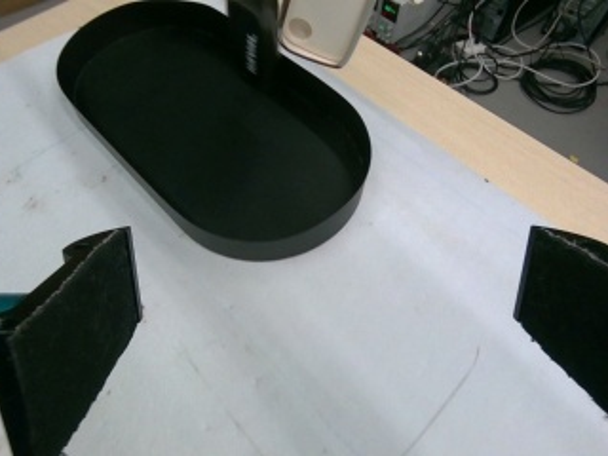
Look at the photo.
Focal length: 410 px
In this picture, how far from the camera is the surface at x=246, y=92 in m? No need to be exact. 0.35 m
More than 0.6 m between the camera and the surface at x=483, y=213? no
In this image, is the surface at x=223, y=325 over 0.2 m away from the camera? yes
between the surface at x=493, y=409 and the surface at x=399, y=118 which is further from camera the surface at x=399, y=118
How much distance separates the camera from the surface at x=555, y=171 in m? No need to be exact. 0.35 m
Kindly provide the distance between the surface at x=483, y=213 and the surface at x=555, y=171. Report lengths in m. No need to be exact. 0.10 m
